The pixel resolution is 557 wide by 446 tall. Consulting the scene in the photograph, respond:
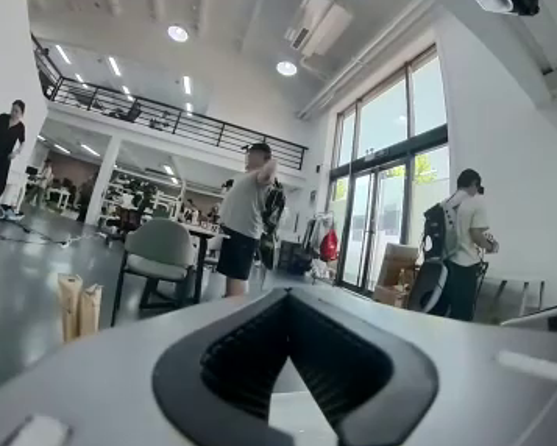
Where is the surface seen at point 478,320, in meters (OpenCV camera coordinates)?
(1.757, 0.962, 1.732)

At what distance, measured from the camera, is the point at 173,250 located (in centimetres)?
141.8

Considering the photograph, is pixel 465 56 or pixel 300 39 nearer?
pixel 465 56

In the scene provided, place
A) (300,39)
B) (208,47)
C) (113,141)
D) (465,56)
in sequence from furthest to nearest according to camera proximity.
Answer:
(208,47) > (113,141) > (300,39) > (465,56)

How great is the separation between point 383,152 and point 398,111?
2.885ft

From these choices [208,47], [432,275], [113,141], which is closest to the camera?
[432,275]

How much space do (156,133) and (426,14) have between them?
6583 millimetres

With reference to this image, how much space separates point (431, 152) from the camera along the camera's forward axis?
3.152 m

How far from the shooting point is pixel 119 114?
551.0 centimetres

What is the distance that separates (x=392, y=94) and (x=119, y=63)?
8233mm

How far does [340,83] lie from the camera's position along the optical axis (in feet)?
16.553

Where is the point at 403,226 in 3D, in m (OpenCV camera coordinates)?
(1.941, 0.114, 3.456)

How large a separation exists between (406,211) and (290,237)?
368.9 centimetres

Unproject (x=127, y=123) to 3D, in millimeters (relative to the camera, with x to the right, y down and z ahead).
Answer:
(-3952, -2400, 5119)

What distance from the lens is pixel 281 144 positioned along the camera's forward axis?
6.898 metres

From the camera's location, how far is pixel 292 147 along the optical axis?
6.996m

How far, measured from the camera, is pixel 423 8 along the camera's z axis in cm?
255.1

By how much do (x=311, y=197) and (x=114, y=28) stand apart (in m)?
7.927

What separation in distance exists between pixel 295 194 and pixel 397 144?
386.0 cm

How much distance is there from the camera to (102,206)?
17.251 ft

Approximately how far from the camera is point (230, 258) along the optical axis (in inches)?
78.85

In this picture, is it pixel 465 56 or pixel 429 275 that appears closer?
pixel 429 275
